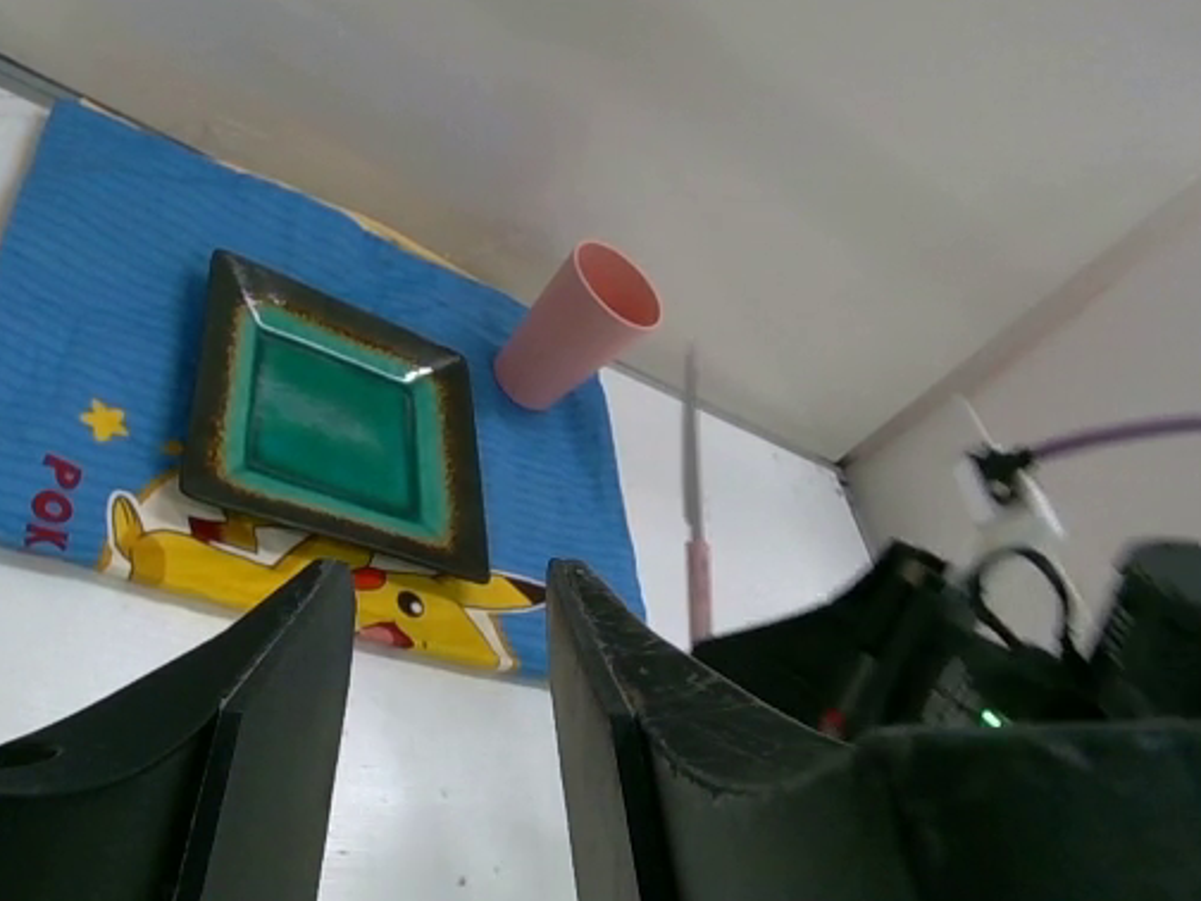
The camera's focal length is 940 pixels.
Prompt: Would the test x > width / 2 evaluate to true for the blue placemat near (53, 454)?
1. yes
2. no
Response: 2

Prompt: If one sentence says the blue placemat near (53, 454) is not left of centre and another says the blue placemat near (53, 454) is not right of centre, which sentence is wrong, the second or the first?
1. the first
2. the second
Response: 1

